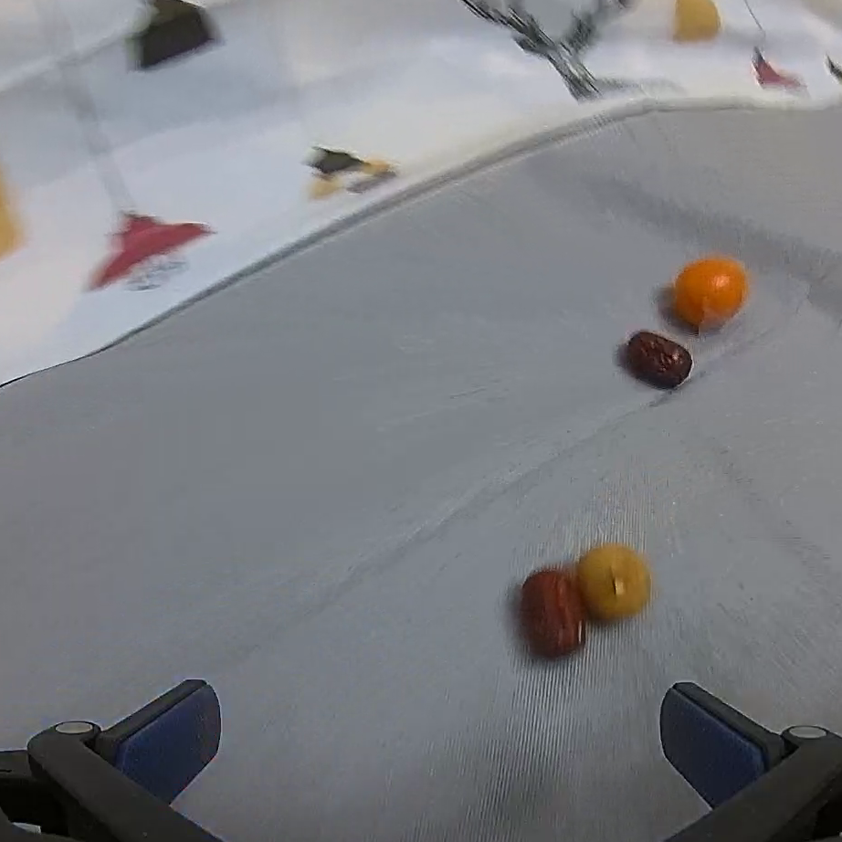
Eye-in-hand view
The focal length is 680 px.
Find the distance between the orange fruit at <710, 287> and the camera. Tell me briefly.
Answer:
Maybe 11.7 inches.
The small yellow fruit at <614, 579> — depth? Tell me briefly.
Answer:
It's about 8.6 inches away.
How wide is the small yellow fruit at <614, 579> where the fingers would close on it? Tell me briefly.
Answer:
1.0 inches or so.
